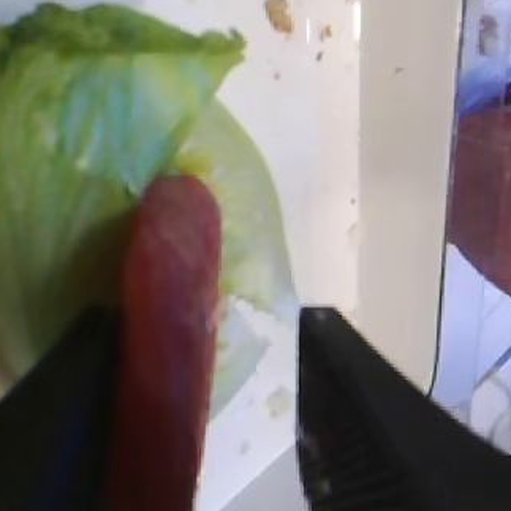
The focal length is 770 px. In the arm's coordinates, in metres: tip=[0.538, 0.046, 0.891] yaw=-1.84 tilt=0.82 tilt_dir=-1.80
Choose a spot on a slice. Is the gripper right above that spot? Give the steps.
Slice: pixel (162, 377)
Going straight down, the gripper lands at: (32, 270)
Offset right in the picture ~ -0.017 m, ignoring height (the point only appears right of the landing spot because of the viewpoint)
Offset up in the picture ~ 0.008 m, ignoring height (the point only appears below the landing spot because of the viewpoint)
Picture right, in the arm's axes = (cos(yaw), sin(yaw)) = (cos(-1.84), sin(-1.84)) = (-0.266, -0.964)
Picture up, in the arm's axes = (-sin(yaw), cos(yaw)) = (0.964, -0.266)
Move = offset right * picture right + offset up * picture up = -0.017 * (-0.266, -0.964) + 0.008 * (0.964, -0.266) = (0.012, 0.014) m
Target = tip + move = (0.538, 0.046) + (0.012, 0.014) = (0.550, 0.060) m
Length of the move = sqrt(0.012**2 + 0.014**2) = 0.018 m
Lined up (within 0.02 m)? 0.018 < 0.02, so yes
